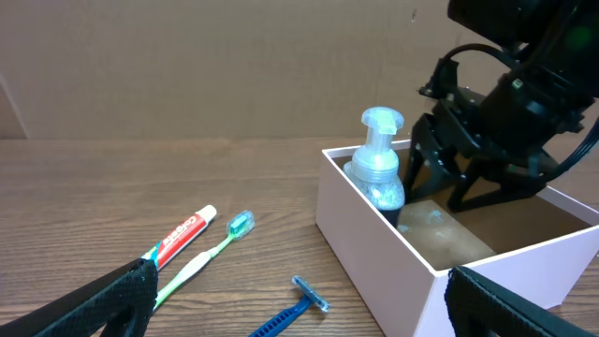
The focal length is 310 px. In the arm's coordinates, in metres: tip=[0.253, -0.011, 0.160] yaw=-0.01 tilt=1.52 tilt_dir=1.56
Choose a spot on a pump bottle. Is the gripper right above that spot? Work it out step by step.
Pump bottle: at (378, 168)
Where the gripper would land: below the picture
Gap right in the picture ≈ 0.075 m
Gap up in the picture ≈ 0.179 m
Picture right, in the arm's axes = (cos(yaw), sin(yaw)) = (cos(-0.01), sin(-0.01)) = (1.000, -0.010)
Picture up, in the arm's axes = (-sin(yaw), cos(yaw)) = (0.010, 1.000)
Move = gap right × picture right + gap up × picture up = 0.075 × (1.000, -0.010) + 0.179 × (0.010, 1.000) = (0.077, 0.178) m
Goal = tip + move = (0.253, -0.011) + (0.077, 0.178) = (0.330, 0.167) m
Length of the move = √(0.077² + 0.178²) = 0.194 m
Lined up (within 0.02 m)? 0.194 ≥ 0.02, so no
